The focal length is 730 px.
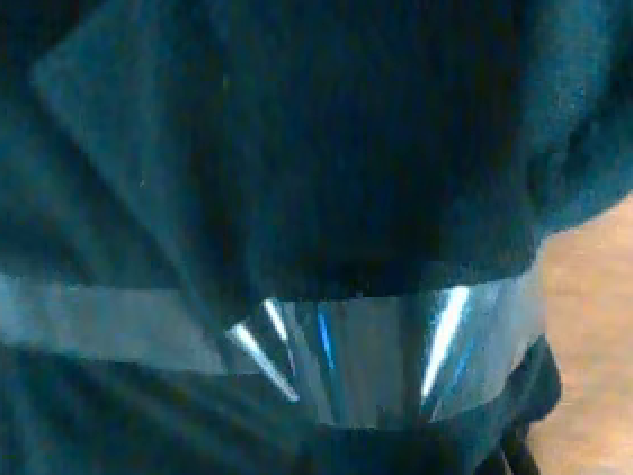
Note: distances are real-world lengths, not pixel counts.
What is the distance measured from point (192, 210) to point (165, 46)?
0.093ft

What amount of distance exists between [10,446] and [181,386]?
55 millimetres

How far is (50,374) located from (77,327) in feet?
0.051

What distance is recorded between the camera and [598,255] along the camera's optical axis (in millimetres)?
107

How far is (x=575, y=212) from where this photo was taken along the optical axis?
0.344ft

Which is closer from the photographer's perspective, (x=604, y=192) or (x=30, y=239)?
(x=604, y=192)

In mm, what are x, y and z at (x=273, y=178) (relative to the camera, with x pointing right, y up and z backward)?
(-7, 10, -119)

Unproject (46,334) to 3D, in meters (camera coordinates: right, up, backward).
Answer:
(-0.058, -0.021, -0.162)

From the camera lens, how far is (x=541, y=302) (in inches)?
4.40

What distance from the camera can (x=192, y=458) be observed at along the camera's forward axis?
0.148m

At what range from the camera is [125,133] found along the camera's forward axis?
0.135 metres

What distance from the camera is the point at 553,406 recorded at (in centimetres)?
11.6

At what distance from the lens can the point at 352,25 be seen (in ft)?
0.361

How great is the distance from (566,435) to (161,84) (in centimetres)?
8.9

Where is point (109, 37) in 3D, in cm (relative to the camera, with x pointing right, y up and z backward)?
(-3.7, 3.6, -13.1)

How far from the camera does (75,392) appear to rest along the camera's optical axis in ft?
0.530

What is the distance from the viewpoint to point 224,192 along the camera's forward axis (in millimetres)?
124

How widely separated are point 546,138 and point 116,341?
96 millimetres

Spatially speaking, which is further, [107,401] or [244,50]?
[107,401]
